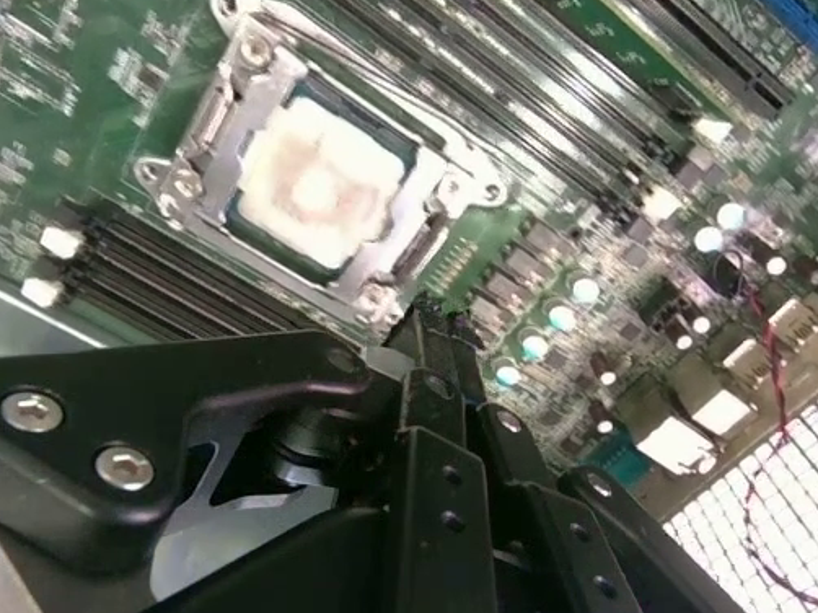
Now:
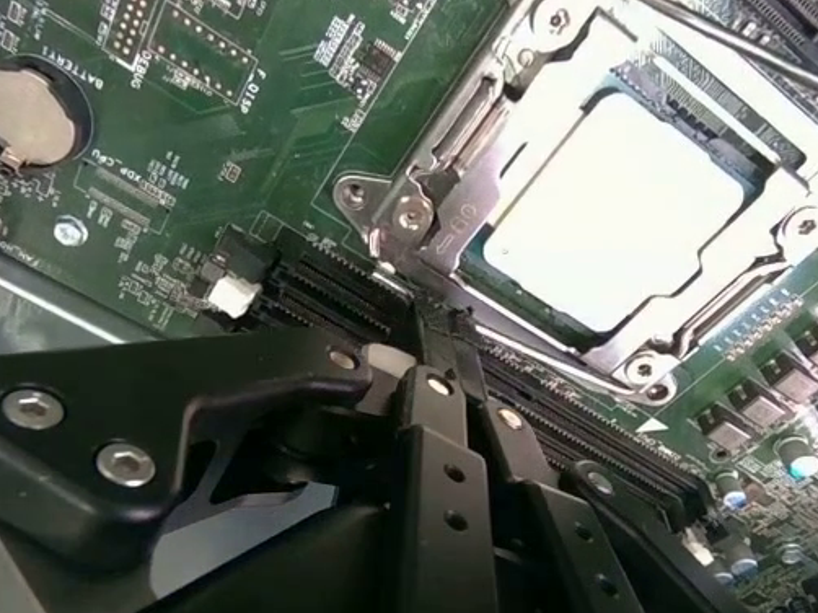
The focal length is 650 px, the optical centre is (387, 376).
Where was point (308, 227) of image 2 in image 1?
[122, 198]
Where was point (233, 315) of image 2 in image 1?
[63, 257]
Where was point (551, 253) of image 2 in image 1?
[284, 209]
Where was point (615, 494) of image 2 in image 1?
on the gripper
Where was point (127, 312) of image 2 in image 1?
out of view
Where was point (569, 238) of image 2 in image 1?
[293, 198]
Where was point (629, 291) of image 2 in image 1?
[345, 237]
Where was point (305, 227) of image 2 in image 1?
[119, 198]
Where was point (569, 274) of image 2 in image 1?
[299, 225]
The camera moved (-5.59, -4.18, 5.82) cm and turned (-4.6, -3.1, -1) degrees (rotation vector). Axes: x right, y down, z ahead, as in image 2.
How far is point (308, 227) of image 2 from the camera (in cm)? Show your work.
In image 1: (122, 198)
Lens distortion: small
With the camera's turn undone = (122, 198) rotated by (4.6, 3.1, 1) degrees = (160, 140)
Shift in x = 160 - 308 = -148 px
Pixels from centre = 160 - 387 = -227 px
Depth = (focal length × move right - pixels from centre × move ahead) / shift = (650 × (-5.59) - (-227) × 5.82) / (-148) = (-3633.5 - (-1321.14)) / (-148) = -2312.36 / (-148) = 15.6 cm
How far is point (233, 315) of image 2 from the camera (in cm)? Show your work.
In image 1: (63, 257)
Lens distortion: small
With the camera's turn undone = (63, 257) rotated by (4.6, 3.1, 1) degrees = (103, 201)
Shift in x = 103 - 233 = -130 px
Pixels from centre = 103 - 387 = -284 px
Depth = (focal length × move right - pixels from centre × move ahead) / shift = (650 × (-5.59) - (-284) × 5.82) / (-130) = (-3633.5 - (-1652.88)) / (-130) = -1980.62 / (-130) = 15.2 cm
